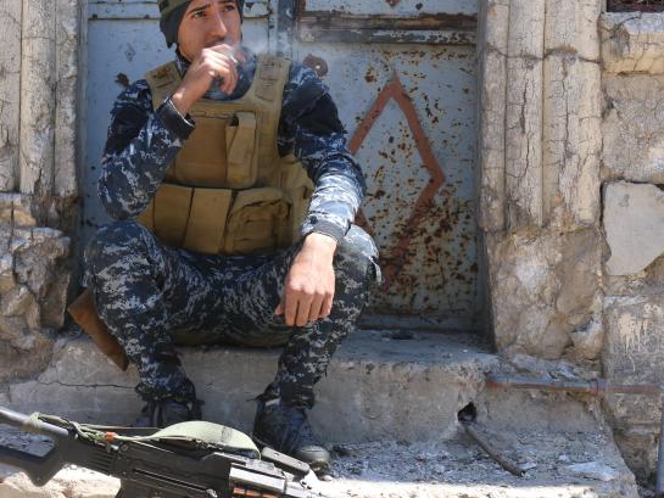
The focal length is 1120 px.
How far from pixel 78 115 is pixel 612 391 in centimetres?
198

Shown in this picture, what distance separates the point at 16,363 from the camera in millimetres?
3645

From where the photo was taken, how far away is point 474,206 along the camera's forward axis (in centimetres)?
418

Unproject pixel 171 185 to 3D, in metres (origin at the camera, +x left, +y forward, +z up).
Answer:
(0.51, 3.53, 0.20)

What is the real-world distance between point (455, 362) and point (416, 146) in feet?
3.12

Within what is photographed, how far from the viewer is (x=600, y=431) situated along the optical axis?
12.1 ft

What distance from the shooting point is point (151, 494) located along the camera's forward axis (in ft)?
9.36

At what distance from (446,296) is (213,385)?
1.08m

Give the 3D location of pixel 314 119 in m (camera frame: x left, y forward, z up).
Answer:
(0.05, 3.47, 0.40)

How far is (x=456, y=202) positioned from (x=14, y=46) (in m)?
1.70

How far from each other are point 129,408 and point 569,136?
5.46 ft

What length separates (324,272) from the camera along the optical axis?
301 centimetres

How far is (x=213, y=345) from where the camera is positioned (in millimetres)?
3663

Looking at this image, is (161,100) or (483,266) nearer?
(161,100)

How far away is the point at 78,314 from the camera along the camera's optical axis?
11.1 feet

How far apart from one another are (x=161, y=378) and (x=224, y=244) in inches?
21.2

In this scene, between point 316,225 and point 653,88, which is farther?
point 653,88

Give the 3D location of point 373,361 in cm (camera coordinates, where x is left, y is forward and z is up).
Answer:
(-13, 362, -36)

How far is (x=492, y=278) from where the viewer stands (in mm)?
3770

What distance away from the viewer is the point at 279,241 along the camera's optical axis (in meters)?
3.68
